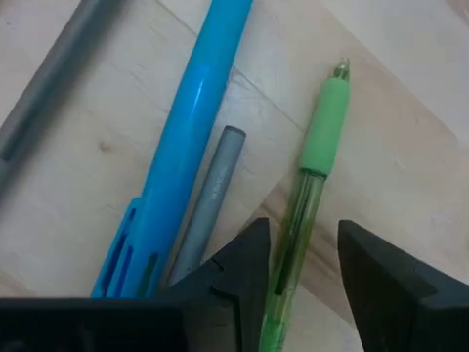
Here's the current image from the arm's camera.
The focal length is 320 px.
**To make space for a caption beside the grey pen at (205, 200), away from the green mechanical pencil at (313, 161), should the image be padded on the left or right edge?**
left

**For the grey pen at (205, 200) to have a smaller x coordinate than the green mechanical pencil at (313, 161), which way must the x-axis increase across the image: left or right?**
right

